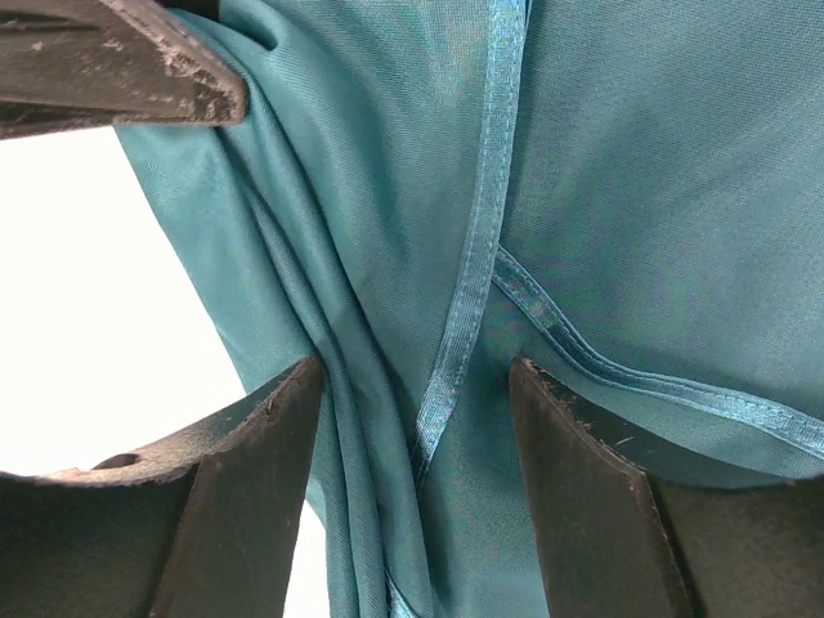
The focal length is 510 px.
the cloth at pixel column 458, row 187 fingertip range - 5 cm
